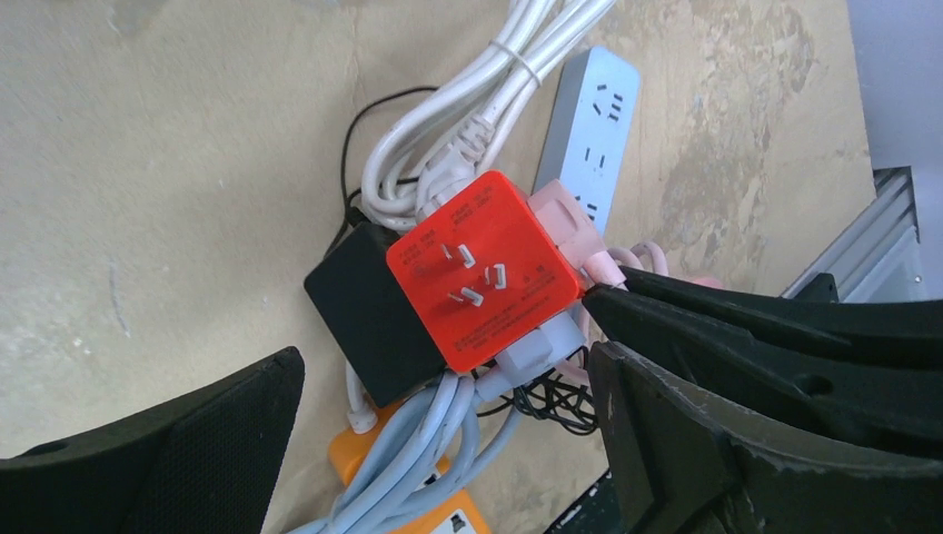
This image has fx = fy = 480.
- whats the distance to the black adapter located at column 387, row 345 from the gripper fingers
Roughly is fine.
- 63 millimeters
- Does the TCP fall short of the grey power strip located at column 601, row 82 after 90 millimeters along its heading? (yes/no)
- Yes
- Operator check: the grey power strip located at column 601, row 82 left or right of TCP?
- Right
